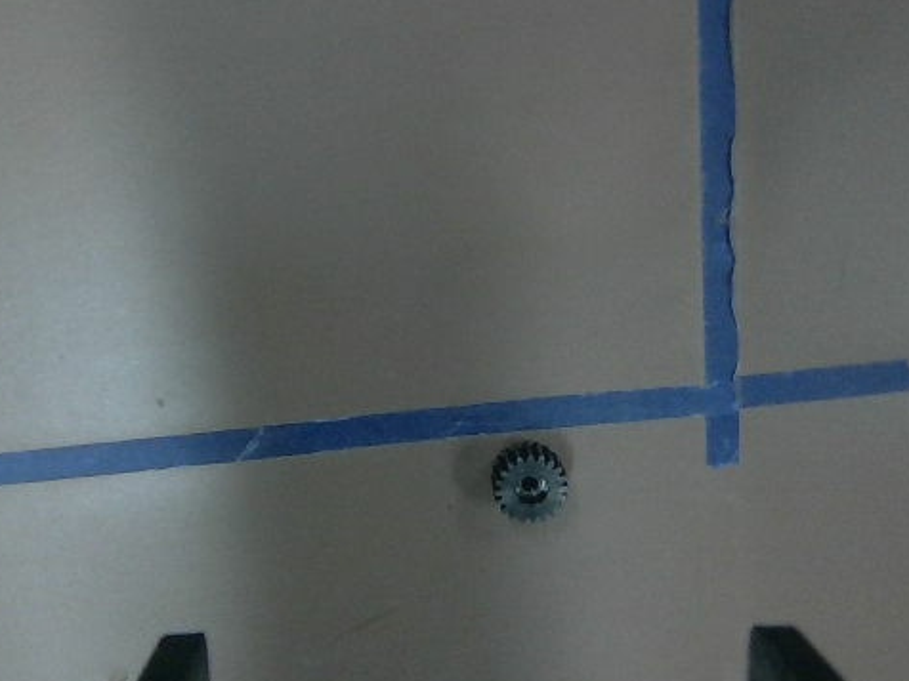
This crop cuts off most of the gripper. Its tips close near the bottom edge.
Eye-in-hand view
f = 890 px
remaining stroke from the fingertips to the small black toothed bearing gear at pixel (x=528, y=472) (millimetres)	95
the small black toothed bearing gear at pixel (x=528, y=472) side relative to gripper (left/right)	right
